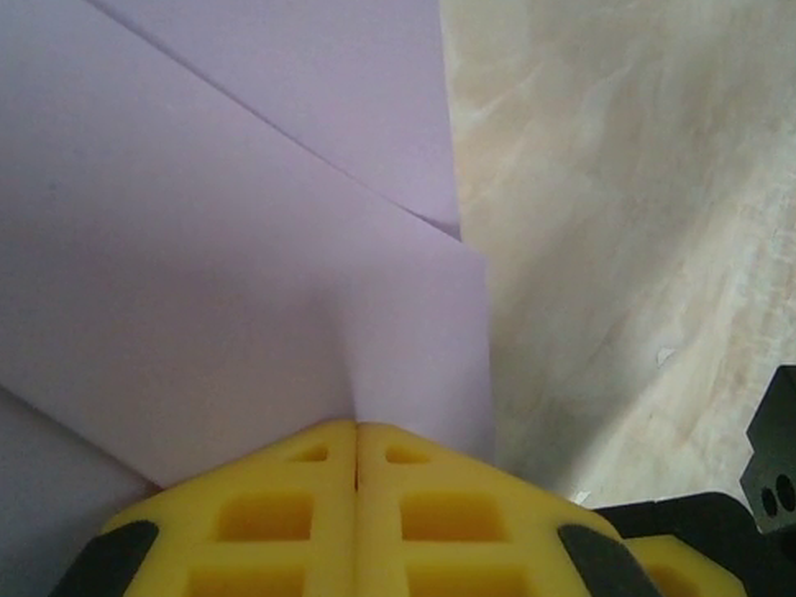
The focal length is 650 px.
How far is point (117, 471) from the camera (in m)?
0.068
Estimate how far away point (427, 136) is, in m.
0.092
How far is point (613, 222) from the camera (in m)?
0.146
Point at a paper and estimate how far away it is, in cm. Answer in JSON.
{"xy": [59, 207], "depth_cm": 5.8}
